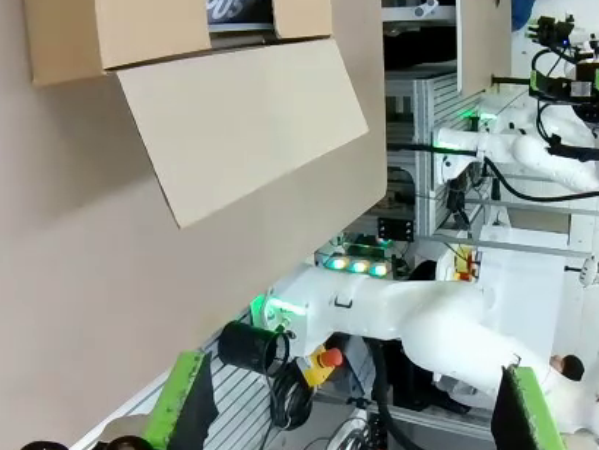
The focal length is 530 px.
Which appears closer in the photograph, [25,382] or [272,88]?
[25,382]

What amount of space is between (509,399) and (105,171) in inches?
17.62

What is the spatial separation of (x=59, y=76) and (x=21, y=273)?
0.170 metres

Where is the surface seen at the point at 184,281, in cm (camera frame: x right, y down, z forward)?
(-13.4, 6.5, 60.6)

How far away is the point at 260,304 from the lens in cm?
97.2

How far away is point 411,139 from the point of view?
75.47 inches

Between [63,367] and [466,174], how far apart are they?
1962 millimetres

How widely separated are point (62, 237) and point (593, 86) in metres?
0.665

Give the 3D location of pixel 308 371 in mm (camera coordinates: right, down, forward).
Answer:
(19, 304, 1073)

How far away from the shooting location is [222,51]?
45.3cm

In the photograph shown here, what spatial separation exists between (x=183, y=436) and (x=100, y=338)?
435mm

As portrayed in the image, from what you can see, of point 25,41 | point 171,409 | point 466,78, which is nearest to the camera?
point 171,409

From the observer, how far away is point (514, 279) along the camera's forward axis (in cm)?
200.8

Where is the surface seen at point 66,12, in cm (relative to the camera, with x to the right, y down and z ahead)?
(-17.6, -16.0, 35.2)

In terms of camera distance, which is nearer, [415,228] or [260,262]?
[260,262]

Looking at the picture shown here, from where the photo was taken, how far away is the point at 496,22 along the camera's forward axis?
2.011 m

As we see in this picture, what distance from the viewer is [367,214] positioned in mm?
2175

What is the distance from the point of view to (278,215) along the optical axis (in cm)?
76.0

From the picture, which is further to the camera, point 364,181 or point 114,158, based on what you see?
point 364,181

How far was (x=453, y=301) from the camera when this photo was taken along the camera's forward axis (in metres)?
0.817

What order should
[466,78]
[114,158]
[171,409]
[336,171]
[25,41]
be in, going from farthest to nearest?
[466,78]
[336,171]
[114,158]
[25,41]
[171,409]

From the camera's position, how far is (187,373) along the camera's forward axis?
0.124 metres

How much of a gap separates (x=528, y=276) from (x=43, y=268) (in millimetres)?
1931
